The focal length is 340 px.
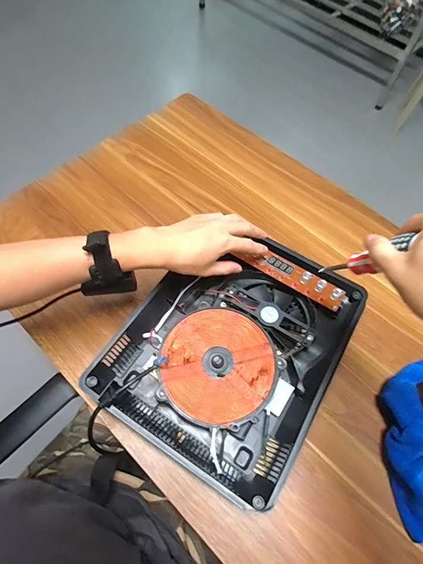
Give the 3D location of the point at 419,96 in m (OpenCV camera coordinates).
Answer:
(1.084, -0.970, 1.762)

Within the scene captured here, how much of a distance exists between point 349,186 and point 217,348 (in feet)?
7.147

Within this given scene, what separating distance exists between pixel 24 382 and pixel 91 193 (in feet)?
1.537

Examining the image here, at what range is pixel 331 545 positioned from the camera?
16.07 inches

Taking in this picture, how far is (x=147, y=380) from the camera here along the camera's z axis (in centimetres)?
47.0

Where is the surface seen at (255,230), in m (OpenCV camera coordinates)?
(0.065, -0.076, 0.492)

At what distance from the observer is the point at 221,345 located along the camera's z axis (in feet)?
1.514

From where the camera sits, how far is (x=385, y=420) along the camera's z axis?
0.478m

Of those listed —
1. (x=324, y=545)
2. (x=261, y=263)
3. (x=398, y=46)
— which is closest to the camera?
(x=324, y=545)

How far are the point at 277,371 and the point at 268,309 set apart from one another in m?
0.093

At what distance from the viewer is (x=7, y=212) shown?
60.8 cm

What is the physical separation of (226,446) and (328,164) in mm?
2266

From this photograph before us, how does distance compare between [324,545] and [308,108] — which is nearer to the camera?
[324,545]

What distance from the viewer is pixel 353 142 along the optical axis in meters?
2.183

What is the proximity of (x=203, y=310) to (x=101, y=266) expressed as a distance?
15.6cm

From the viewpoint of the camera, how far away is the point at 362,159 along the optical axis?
2204mm

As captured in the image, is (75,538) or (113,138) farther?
(113,138)

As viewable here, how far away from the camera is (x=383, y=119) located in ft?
6.768

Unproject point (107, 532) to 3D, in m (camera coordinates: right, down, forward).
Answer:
(-0.108, 0.260, 0.351)

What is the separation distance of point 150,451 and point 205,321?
0.611 feet

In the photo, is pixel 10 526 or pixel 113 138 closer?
pixel 10 526

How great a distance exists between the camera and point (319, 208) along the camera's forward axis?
2.233ft

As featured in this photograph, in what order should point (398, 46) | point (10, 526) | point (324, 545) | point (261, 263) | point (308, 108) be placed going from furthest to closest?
point (308, 108)
point (398, 46)
point (261, 263)
point (324, 545)
point (10, 526)
